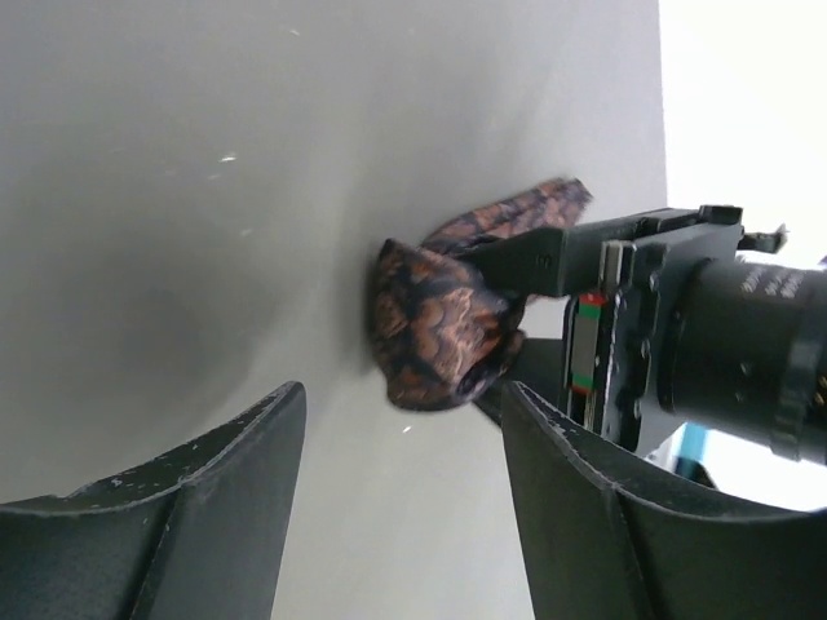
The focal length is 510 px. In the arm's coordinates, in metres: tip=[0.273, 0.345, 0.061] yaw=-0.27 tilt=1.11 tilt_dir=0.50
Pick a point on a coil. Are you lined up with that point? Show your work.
Coil: pixel (439, 330)
Where the gripper would land if lowered vertically: (295, 357)
Offset right in the picture ≈ 0.026 m
Offset up in the picture ≈ 0.010 m
Picture right, in the arm's axes = (cos(yaw), sin(yaw)) = (cos(-0.27), sin(-0.27)) = (0.964, -0.267)
Picture up, in the arm's axes = (-sin(yaw), cos(yaw)) = (0.267, 0.964)
Move = offset right * picture right + offset up * picture up = 0.026 * (0.964, -0.267) + 0.010 * (0.267, 0.964) = (0.028, 0.003) m
Goal = tip + move = (0.273, 0.345) + (0.028, 0.003) = (0.301, 0.348) m
Length of the move = sqrt(0.028^2 + 0.003^2) = 0.028 m
Lined up (within 0.02 m)? 0.028 >= 0.02, so no
